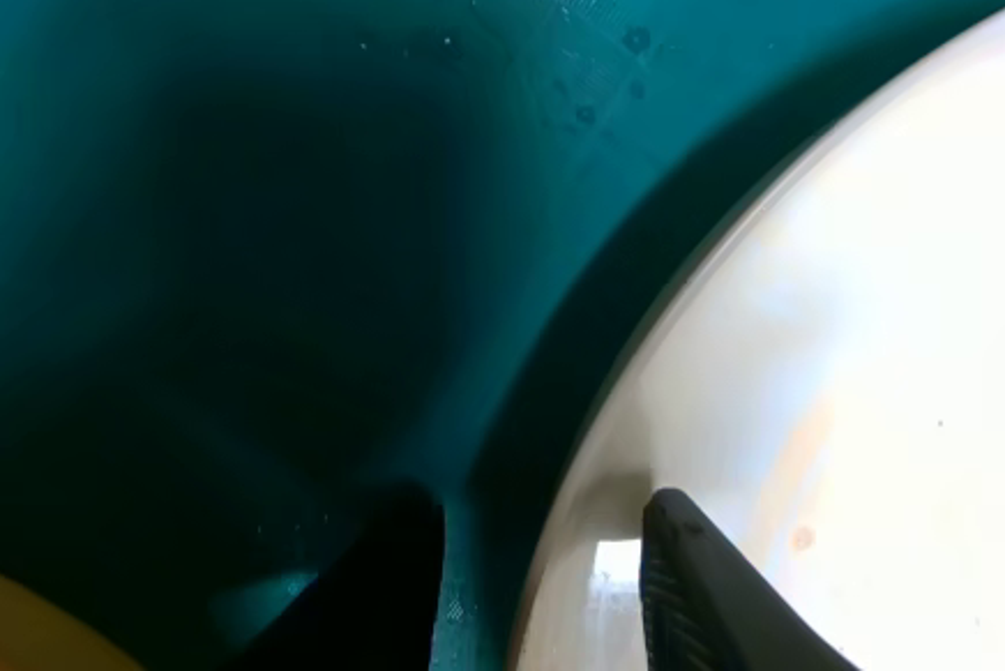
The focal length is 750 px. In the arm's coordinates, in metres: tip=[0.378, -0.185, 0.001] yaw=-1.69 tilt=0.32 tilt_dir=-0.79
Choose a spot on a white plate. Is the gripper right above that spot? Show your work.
White plate: pixel (946, 386)
Spot straight below the gripper: (534, 517)
Offset right in the image ≈ 0.061 m
Offset up in the image ≈ 0.012 m
Image right, in the arm's axes = (cos(yaw), sin(yaw)) = (cos(-1.69), sin(-1.69)) = (-0.119, -0.993)
Image up, in the arm's axes = (-sin(yaw), cos(yaw)) = (0.993, -0.119)
Move = offset right × image right + offset up × image up = 0.061 × (-0.119, -0.993) + 0.012 × (0.993, -0.119) = (0.005, -0.062) m
New position = tip + move = (0.378, -0.185) + (0.005, -0.062) = (0.383, -0.247) m
Length of the move = √(0.005² + (-0.062)²) = 0.062 m
Lined up (within 0.02 m)? 0.062 ≥ 0.02, so no
